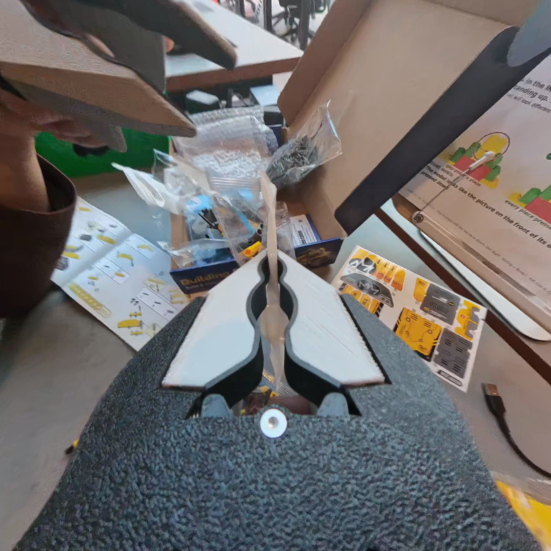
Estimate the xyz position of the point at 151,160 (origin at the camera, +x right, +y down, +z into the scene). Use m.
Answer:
(-0.262, -0.242, 0.487)

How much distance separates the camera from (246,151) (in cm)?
46.6

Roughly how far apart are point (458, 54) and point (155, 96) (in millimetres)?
312

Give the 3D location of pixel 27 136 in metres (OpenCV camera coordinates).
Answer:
(-0.183, -0.103, 0.171)

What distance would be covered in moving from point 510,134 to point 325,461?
0.363 meters

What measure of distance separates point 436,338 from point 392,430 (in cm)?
30.4

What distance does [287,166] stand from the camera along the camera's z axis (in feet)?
1.218

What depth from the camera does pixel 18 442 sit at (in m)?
0.240

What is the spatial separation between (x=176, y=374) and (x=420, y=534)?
0.199 feet

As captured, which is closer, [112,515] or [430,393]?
[112,515]

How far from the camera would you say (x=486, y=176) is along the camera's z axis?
0.262 meters

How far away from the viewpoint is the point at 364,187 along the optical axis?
249mm

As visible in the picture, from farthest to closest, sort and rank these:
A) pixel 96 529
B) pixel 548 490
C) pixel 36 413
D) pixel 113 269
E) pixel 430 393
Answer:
pixel 113 269 → pixel 36 413 → pixel 548 490 → pixel 430 393 → pixel 96 529

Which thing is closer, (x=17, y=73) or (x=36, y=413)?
(x=17, y=73)

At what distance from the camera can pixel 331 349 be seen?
73 mm

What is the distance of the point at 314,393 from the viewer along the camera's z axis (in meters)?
0.070

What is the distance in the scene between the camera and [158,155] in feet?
1.058

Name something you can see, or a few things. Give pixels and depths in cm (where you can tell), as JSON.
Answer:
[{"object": "grey table", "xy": [59, 358], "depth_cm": 28.6}, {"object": "thin clear plastic bag", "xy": [269, 226]}, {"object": "instruction booklet", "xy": [119, 268], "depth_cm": 34.6}, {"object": "open blue box", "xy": [316, 253], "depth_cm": 31.8}, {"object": "black cable", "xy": [504, 423]}]
